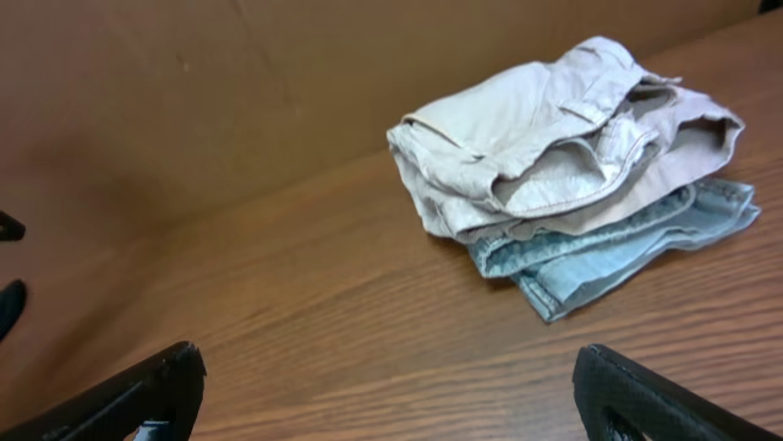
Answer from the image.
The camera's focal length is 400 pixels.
[request] Along the approach direction, how far is the cloth located at <520, 148> past the fingertips? (in centimeters) Digits only.
[reply] 27.4
[request] Sideways adjustment for the cloth located at <520, 148>? (in centimeters) Digits only. Count right as positive.
[reply] 11.5
